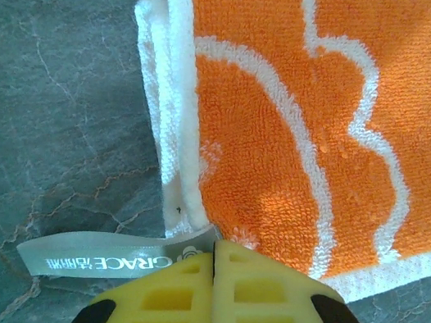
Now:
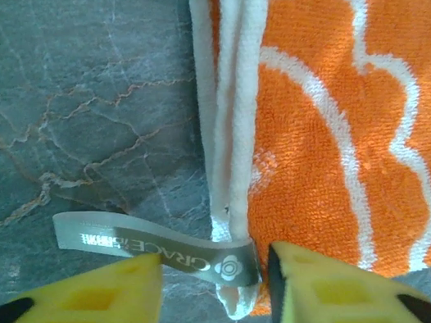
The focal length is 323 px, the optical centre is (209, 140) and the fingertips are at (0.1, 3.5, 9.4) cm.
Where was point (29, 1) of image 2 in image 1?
[10, 118]
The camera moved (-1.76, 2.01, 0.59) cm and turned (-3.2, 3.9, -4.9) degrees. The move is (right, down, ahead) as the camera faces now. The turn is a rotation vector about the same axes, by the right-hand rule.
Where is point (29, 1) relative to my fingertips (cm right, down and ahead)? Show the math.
Match in image 1: (10, 118)
Lens distortion: small
With the camera's turn undone = (10, 118) rotated by (3.2, -3.9, 4.9) degrees = (-20, 80)
Parallax in y = 80 - 1 = 79 px
Pixels from centre = 80 - 140 = -60 px
Depth = (focal length × move down - pixels from centre × move ahead) / parallax = (323 × 2.01 - (-60) × 0.59) / 79 = (649.23 - (-35.4)) / 79 = 684.63 / 79 = 8.7 cm
Right of the camera = (x - centre x) × depth / focal length = (29 - 209) × 8.7 / 323 = -4.8 cm
Down from the camera = (y - centre y) × depth / focal length = (1 - 140) × 8.7 / 323 = -3.7 cm
Offset = (right, down, depth) - fingertips = (-4.8, -3.7, 8.7) - (0.1, 3.5, 9.4) = (-4.9, -7.2, -0.7) cm
Between the fingers? no
